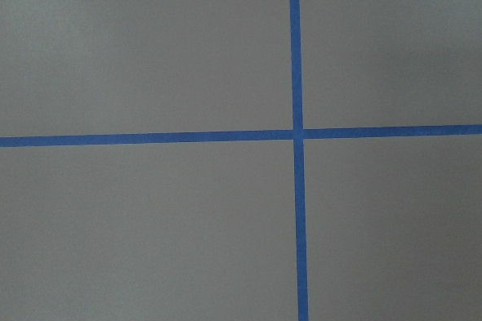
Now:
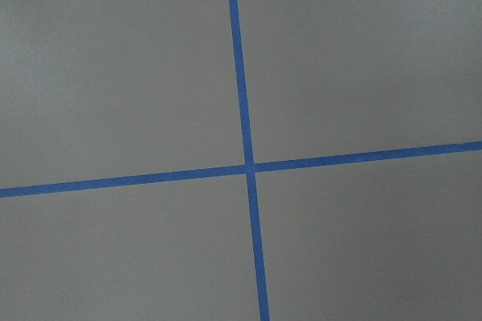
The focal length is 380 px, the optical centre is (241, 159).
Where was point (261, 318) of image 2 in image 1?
[297, 297]
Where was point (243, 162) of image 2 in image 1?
[290, 127]
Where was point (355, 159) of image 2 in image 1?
[417, 132]
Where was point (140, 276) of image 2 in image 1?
[170, 242]
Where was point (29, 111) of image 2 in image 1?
[55, 52]
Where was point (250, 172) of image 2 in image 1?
[298, 138]
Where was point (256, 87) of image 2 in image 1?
[312, 43]
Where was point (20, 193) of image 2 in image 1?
[42, 143]
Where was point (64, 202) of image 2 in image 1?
[90, 156]
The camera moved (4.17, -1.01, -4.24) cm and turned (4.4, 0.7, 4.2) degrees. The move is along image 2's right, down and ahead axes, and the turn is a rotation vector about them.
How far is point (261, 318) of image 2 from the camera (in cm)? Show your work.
In image 1: (297, 297)
Lens distortion: small
Without the rotation = (297, 297) rotated by (-4.4, -0.7, -4.2) degrees = (305, 326)
Parallax in x = 305 - 261 = 44 px
Pixels from centre = 305 - 241 = 64 px
Depth = (focal length · move right - pixels from centre · move ahead) / parallax = (380 · 4.17 - 64 · (-4.24)) / 44 = (1584.6 - (-271.36)) / 44 = 1855.96 / 44 = 42.2 cm
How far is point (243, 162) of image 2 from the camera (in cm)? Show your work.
In image 1: (290, 127)
Lens distortion: small
Without the rotation = (290, 127) rotated by (-4.4, -0.7, -4.2) degrees = (284, 153)
Parallax in x = 284 - 243 = 41 px
Pixels from centre = 284 - 241 = 43 px
Depth = (focal length · move right - pixels from centre · move ahead) / parallax = (380 · 4.17 - 43 · (-4.24)) / 41 = (1584.6 - (-182.32)) / 41 = 1766.92 / 41 = 43.1 cm
